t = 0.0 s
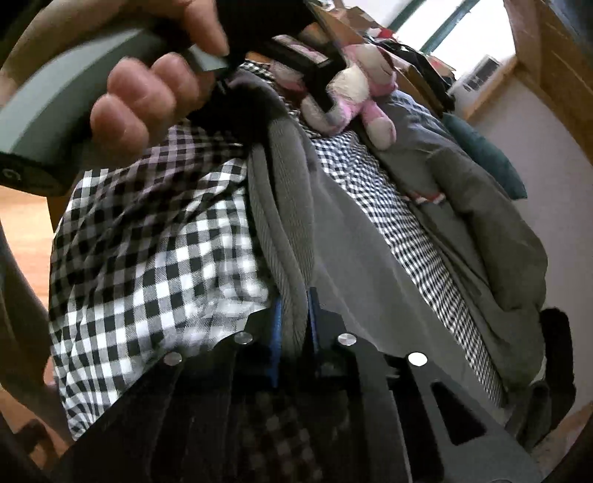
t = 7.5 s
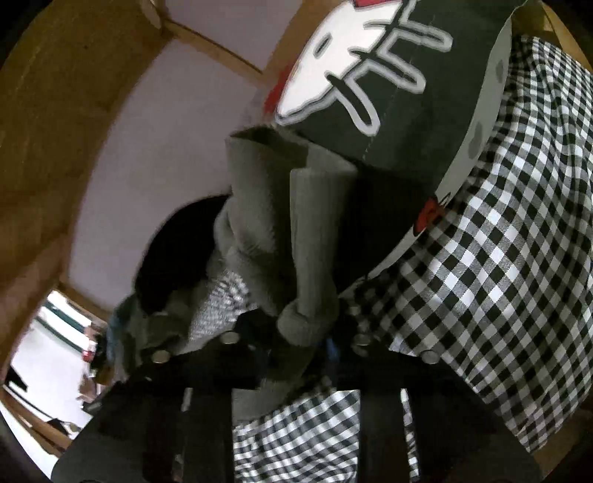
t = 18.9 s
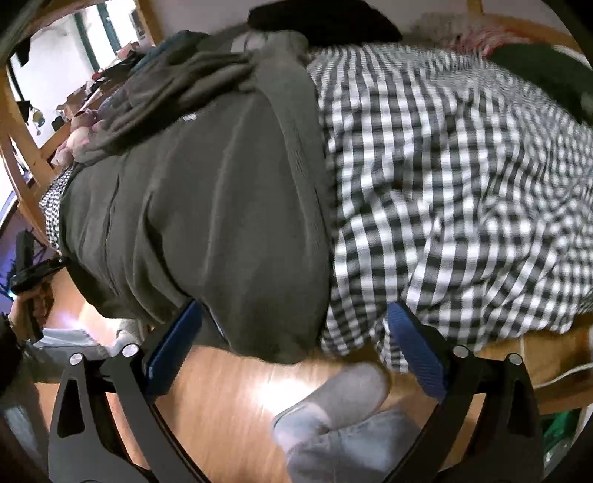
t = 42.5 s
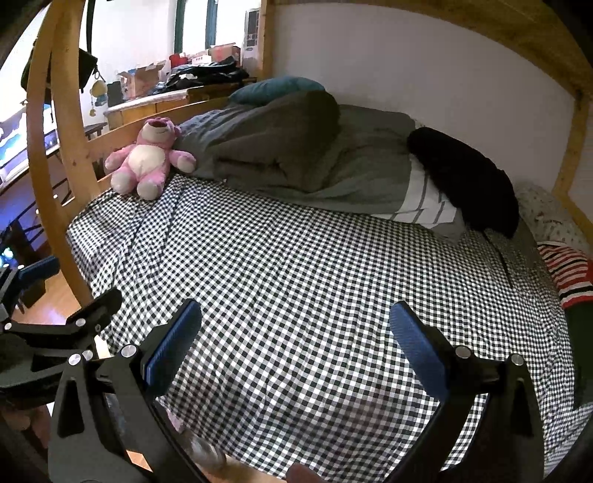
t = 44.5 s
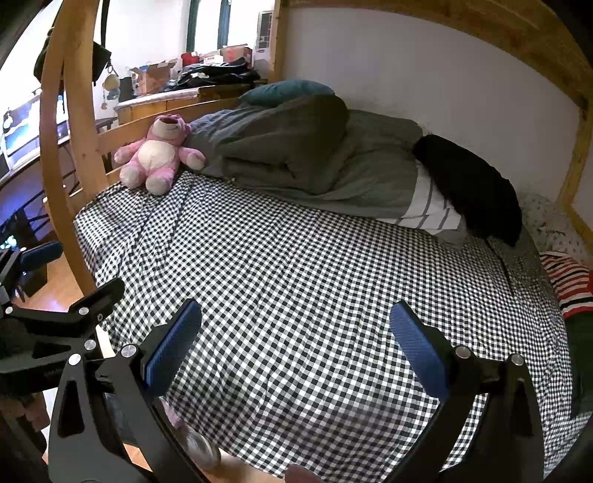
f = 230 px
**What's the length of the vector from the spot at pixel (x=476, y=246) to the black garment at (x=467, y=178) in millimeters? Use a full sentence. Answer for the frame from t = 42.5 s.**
The 3D distance between the spot at pixel (x=476, y=246) and the black garment at (x=467, y=178) comes to 200 mm.

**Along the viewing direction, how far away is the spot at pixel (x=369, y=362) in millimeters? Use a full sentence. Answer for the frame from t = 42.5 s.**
The spot at pixel (x=369, y=362) lies at roughly 287 mm from the camera.

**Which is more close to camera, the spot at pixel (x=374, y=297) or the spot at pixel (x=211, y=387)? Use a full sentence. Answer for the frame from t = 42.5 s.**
Of the spot at pixel (x=374, y=297) and the spot at pixel (x=211, y=387), the one in front from the camera's view is the spot at pixel (x=211, y=387).

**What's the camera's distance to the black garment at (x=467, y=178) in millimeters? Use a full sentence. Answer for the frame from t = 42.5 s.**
Measured from the camera, the black garment at (x=467, y=178) is 511 mm away.

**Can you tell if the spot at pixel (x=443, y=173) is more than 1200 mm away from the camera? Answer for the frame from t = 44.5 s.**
No

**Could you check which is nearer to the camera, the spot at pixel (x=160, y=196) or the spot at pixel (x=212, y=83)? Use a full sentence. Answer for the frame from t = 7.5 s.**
Comparing how far the spot at pixel (x=160, y=196) and the spot at pixel (x=212, y=83) are from the camera, the nearer is the spot at pixel (x=212, y=83).

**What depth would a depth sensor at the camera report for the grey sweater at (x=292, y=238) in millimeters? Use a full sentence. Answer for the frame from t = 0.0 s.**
The grey sweater at (x=292, y=238) is at a depth of 139 mm.

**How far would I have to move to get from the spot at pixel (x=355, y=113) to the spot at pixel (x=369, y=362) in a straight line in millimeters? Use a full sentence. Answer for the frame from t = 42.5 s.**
A straight line from the spot at pixel (x=355, y=113) to the spot at pixel (x=369, y=362) would be 968 mm long.

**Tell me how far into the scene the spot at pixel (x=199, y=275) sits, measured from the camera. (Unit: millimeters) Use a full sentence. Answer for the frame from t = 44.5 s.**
The distance from the camera to the spot at pixel (x=199, y=275) is 382 mm.

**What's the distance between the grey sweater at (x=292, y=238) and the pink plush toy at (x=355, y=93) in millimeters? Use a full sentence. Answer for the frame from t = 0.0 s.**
In the real scene, the grey sweater at (x=292, y=238) and the pink plush toy at (x=355, y=93) are separated by 306 mm, point to point.

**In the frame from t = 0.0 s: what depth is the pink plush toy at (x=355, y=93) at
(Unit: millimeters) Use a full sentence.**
Looking through the camera, the pink plush toy at (x=355, y=93) is about 305 mm away.

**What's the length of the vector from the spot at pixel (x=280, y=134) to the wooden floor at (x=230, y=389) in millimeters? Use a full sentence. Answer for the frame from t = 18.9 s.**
The straight-line distance between the spot at pixel (x=280, y=134) and the wooden floor at (x=230, y=389) is 582 mm.

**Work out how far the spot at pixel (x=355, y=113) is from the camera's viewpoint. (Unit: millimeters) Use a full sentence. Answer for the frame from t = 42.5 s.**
Looking through the camera, the spot at pixel (x=355, y=113) is about 882 mm away.

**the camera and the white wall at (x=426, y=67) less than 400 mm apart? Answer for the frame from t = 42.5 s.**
No

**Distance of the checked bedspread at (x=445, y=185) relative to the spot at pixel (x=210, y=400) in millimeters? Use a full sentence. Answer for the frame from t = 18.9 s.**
Between the spot at pixel (x=210, y=400) and the checked bedspread at (x=445, y=185), the distance is 663 mm.

